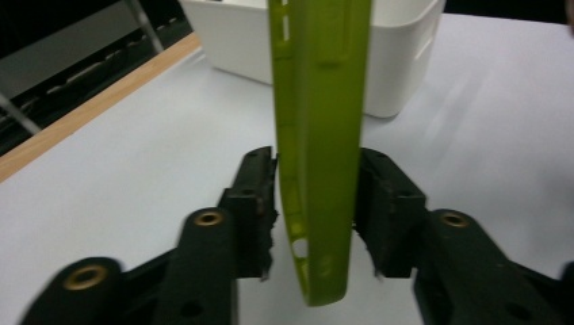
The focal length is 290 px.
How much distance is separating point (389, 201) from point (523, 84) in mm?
302

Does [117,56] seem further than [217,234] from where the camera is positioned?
Yes

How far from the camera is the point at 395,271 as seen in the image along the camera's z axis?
81mm

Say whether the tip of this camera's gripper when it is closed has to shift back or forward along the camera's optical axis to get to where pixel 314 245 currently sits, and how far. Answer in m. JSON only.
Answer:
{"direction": "back", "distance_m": 0.032}

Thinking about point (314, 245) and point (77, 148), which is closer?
point (314, 245)

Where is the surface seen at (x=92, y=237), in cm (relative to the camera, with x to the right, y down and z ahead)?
(-16.2, 6.3, 24.5)

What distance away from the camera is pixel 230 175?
0.870 ft

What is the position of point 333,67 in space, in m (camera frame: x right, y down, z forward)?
(0.010, -0.020, 0.061)

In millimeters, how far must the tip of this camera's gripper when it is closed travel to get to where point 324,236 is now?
35

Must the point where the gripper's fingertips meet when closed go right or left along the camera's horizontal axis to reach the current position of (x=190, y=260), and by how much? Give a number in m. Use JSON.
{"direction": "left", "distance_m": 0.030}

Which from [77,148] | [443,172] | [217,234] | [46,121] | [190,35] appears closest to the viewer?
[217,234]

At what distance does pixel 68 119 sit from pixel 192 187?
281 mm

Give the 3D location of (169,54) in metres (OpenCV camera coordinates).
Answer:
(-0.191, -0.177, 0.482)

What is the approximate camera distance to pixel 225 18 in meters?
0.30

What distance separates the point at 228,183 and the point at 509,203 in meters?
0.22

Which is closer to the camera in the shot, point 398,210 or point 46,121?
point 398,210

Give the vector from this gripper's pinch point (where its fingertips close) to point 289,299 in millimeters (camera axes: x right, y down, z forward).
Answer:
(-9, 82, 76)

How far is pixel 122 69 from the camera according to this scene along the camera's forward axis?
179.5 centimetres

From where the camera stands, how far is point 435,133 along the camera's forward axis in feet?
0.85

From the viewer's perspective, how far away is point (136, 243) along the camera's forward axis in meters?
0.23

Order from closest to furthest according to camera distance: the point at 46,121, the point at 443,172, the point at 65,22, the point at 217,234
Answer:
the point at 217,234 < the point at 443,172 < the point at 65,22 < the point at 46,121

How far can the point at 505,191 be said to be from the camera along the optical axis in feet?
0.70

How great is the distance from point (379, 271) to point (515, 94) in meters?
0.29

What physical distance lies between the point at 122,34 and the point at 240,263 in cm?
180.6

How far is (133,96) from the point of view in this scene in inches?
15.04

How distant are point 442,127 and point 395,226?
221mm

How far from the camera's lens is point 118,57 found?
1899mm
